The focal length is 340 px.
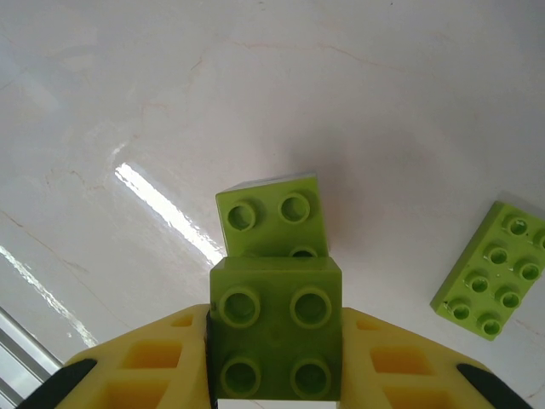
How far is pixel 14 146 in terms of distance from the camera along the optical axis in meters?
0.20

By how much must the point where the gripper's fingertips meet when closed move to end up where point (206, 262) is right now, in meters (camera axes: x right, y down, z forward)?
(-0.038, -0.001, 0.096)

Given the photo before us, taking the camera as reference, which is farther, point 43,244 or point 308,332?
point 43,244

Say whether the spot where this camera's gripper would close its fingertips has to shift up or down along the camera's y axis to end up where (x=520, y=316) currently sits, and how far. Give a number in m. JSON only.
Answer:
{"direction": "down", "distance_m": 0.024}

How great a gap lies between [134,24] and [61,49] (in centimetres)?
4.5

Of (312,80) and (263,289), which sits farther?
(312,80)

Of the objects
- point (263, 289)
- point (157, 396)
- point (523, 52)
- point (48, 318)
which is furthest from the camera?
point (48, 318)

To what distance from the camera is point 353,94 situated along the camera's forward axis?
16.5cm

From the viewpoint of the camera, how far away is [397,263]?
176 millimetres

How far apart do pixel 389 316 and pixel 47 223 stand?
20.7 cm

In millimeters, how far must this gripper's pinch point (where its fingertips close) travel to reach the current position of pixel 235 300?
20

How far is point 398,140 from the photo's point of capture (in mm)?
166

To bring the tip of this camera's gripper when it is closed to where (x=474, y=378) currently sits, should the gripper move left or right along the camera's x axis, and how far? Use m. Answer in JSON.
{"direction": "right", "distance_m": 0.035}

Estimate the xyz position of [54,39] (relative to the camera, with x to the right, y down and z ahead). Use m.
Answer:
(-0.118, -0.090, 0.181)

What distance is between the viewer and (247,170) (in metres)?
0.18

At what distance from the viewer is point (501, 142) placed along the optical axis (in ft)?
0.53

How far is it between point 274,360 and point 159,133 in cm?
14.2

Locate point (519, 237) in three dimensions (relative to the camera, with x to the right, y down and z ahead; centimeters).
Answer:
(11.4, 1.5, 15.3)

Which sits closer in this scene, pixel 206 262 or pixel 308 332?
pixel 308 332

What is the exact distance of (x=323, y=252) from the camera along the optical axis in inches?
3.88

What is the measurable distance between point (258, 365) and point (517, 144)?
0.16 metres

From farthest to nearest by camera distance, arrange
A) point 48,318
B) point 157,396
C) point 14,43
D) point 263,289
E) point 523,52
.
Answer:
point 48,318 → point 14,43 → point 523,52 → point 263,289 → point 157,396

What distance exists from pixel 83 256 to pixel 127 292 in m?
0.03

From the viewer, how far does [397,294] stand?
0.18m

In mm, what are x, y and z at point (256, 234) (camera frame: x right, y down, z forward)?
(-4, 9, 100)

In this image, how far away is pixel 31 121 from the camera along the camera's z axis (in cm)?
19.1

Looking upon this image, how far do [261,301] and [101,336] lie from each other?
0.18 metres
